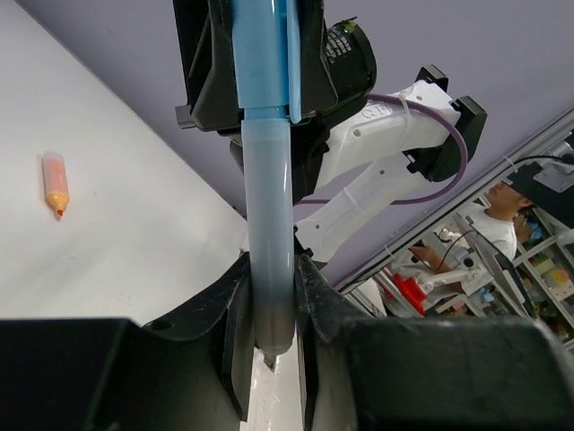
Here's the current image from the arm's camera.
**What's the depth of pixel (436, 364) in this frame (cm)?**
3.2 centimeters

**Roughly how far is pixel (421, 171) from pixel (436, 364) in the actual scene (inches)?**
17.5 inches

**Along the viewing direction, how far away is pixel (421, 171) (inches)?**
17.4 inches

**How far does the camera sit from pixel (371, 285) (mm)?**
1258 millimeters

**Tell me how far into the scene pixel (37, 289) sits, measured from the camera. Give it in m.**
0.327 meters

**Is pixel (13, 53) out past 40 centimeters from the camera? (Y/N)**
Y

